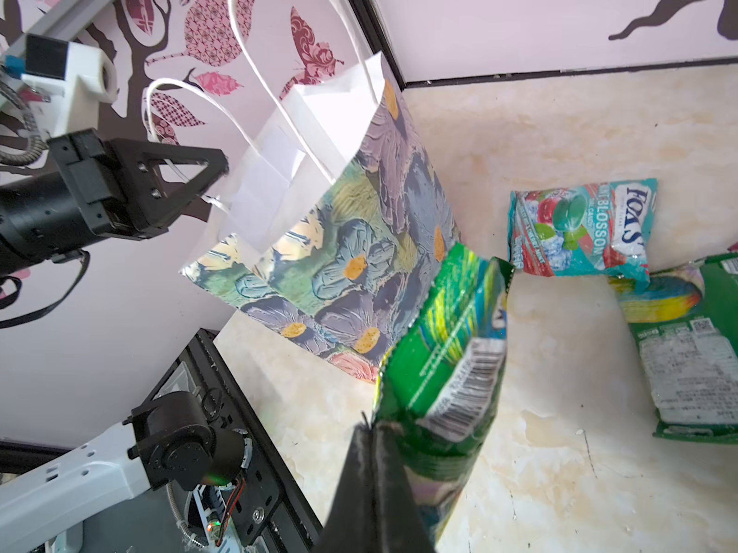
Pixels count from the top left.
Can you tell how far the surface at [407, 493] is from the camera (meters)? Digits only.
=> 0.068
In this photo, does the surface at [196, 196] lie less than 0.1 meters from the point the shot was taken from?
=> No
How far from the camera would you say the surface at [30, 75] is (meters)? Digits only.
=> 0.221
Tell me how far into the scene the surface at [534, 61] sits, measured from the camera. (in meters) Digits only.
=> 0.550
